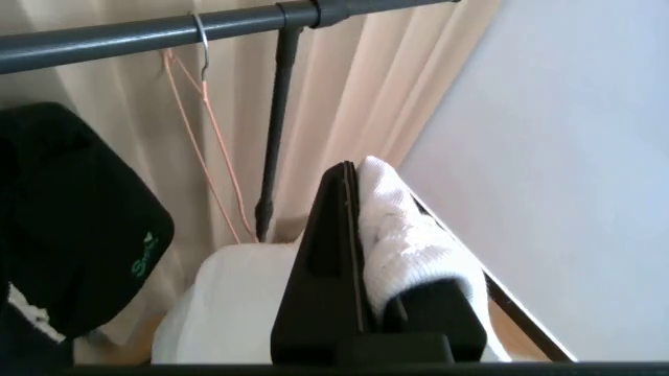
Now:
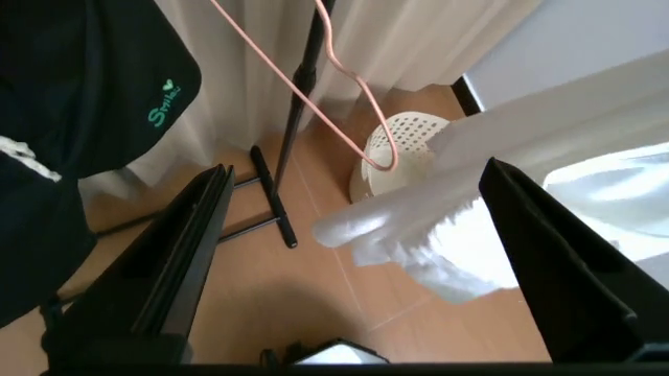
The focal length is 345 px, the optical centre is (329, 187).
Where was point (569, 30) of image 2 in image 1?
[457, 129]
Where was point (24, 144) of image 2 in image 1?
[44, 310]
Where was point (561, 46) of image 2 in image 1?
[457, 141]
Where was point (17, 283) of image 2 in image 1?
out of view
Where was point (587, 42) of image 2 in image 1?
[473, 135]
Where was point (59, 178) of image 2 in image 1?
[63, 338]
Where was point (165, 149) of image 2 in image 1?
[136, 301]
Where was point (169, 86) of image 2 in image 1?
[149, 238]
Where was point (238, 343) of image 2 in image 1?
out of view
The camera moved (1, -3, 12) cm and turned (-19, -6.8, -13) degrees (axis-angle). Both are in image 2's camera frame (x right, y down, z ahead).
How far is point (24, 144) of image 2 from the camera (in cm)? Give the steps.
Match in image 1: (44, 310)
Lens distortion: small
Without the rotation = (44, 310) rotated by (19, 6.8, 13) degrees = (108, 132)
Shift in x = 108 - 24 = 84 px
Pixels from centre = 108 - 329 = -221 px
Depth = (focal length * move right - pixels from centre * move ahead) / shift = (345 * 1 - (-221) * 12) / 84 = (345 - (-2652)) / 84 = 2997 / 84 = 35.7 cm
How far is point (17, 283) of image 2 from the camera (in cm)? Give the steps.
Match in image 1: out of view, so can't triangulate
Depth ≈ 44.4 cm
